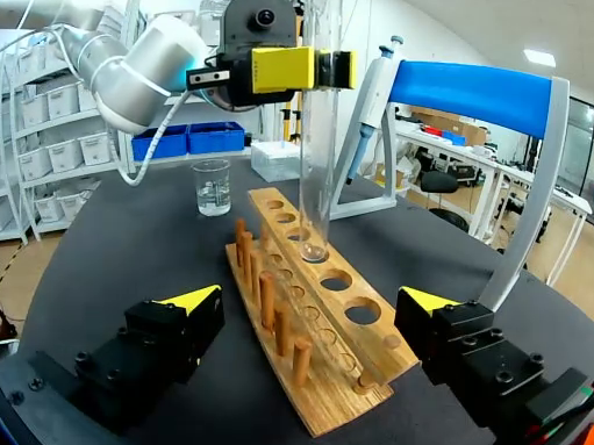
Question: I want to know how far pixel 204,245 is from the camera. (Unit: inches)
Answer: About 12.9 inches.

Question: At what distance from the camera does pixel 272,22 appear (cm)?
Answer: Around 15.6 centimeters.

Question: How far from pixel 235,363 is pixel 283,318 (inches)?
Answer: approx 3.1 inches

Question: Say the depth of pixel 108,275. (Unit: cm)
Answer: Maybe 24.5 centimeters.

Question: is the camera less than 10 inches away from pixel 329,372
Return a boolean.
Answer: True

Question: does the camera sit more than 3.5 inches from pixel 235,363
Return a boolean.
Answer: True

